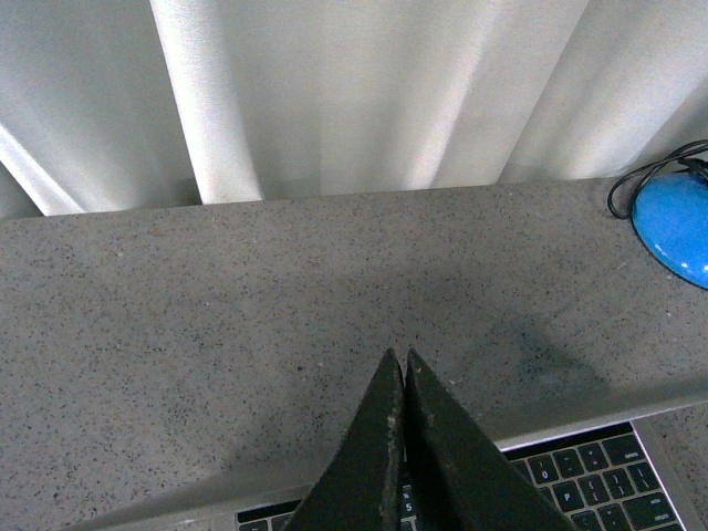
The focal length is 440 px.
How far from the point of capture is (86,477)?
0.270 metres

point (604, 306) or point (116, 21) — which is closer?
point (116, 21)

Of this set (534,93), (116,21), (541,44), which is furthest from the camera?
(534,93)

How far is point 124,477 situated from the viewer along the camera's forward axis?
27.2 cm

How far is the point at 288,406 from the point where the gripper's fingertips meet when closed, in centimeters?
22.1

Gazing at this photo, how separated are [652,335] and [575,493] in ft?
0.521

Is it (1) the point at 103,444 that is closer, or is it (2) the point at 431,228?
(1) the point at 103,444

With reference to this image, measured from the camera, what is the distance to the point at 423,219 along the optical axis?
0.407 metres

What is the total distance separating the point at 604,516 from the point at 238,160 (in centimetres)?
35.8

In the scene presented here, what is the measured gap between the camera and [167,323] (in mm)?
329

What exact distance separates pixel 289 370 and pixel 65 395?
0.492 feet

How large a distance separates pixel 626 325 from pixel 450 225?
16.9 centimetres

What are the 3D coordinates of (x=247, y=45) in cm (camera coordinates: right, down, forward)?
(-6.9, -14.8, 28.6)

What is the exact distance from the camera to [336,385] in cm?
31.5

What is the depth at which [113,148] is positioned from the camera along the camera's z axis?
33.4 centimetres

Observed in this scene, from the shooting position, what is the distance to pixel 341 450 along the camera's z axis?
0.068 meters

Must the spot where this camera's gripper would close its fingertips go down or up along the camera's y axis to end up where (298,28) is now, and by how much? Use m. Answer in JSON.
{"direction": "up", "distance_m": 0.183}

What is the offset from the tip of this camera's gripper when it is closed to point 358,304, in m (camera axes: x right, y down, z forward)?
(-0.005, 0.004, 0.251)

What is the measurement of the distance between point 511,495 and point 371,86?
330 millimetres

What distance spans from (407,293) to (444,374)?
7.2cm

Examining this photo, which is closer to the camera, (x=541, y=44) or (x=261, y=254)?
(x=541, y=44)

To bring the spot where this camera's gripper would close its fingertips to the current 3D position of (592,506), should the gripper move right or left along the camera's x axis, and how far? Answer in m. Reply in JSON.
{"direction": "right", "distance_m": 0.144}

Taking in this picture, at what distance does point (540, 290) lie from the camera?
0.376 m

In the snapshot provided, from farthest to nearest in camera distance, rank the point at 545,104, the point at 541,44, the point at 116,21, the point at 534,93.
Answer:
the point at 545,104
the point at 534,93
the point at 541,44
the point at 116,21

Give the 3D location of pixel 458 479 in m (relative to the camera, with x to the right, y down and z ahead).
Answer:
(0.015, 0.030, 0.063)

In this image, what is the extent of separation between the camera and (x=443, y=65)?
0.322 m

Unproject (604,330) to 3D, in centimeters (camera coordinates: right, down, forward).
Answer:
(20.7, 4.8, 36.1)
